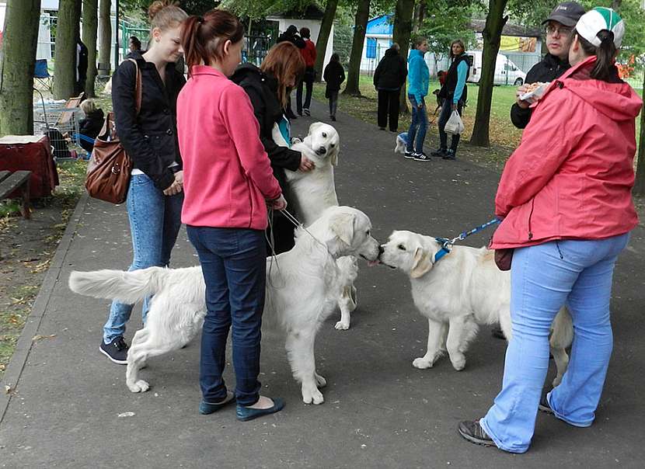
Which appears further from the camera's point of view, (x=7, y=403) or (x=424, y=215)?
(x=424, y=215)

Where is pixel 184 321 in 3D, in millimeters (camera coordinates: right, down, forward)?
(-802, 508, 4094)

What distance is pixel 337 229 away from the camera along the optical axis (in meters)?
4.27

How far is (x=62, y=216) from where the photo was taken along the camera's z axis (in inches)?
348

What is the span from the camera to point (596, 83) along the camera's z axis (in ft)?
10.8

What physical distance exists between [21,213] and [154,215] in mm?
4834

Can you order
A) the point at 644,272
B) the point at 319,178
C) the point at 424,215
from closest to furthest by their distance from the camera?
the point at 319,178
the point at 644,272
the point at 424,215

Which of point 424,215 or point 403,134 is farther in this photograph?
point 403,134

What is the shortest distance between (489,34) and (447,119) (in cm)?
300

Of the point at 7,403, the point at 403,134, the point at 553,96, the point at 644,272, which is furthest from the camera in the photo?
the point at 403,134

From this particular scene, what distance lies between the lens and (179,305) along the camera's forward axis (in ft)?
13.4

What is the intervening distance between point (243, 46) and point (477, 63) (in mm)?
52881

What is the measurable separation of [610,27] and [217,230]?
2.15m

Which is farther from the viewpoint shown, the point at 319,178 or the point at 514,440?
the point at 319,178

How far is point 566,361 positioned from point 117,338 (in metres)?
2.99

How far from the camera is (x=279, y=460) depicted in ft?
12.0

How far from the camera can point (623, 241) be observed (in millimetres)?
3629

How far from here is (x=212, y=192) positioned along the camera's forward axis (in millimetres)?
3633

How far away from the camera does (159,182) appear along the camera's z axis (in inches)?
172

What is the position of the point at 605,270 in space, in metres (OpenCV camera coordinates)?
(1.48, 0.19, 3.68)

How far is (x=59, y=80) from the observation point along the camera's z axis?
16828 millimetres

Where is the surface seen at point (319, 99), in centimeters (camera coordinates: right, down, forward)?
(-10, -519, 2711)

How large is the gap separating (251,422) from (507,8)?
32836mm
